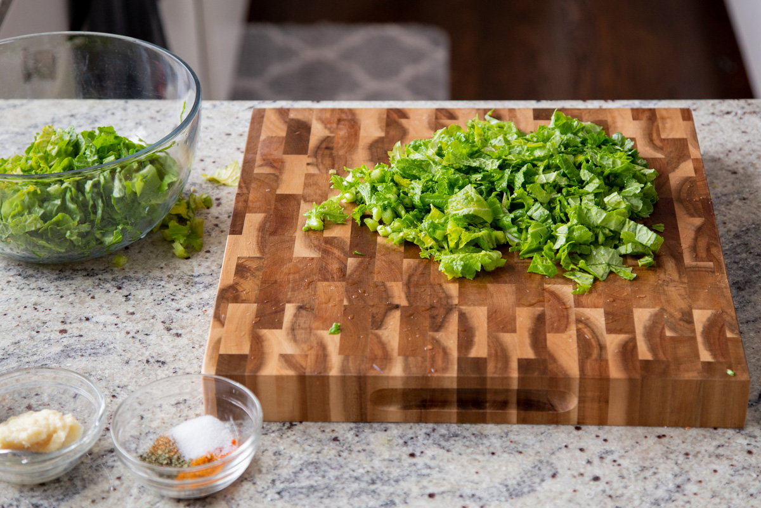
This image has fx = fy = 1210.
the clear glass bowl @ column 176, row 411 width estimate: 10.7 cm
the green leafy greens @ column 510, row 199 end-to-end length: 28.0 cm
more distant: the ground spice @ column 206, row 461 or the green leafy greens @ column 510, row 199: the green leafy greens
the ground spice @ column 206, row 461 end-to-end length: 4.7 cm
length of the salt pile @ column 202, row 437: 4.6 cm
